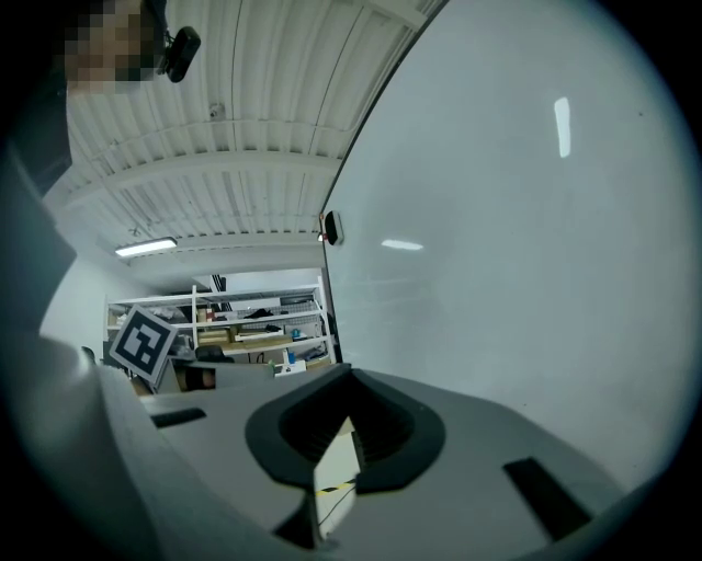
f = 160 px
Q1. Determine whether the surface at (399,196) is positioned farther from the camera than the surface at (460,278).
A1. Yes.

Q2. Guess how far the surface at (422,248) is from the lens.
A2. About 9.5 inches.

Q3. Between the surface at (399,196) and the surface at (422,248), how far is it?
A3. About 4.3 inches.

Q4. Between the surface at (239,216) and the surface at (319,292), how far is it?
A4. About 68.9 inches.

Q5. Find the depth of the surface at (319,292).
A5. About 104.3 inches.

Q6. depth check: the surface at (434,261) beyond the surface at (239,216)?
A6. No.

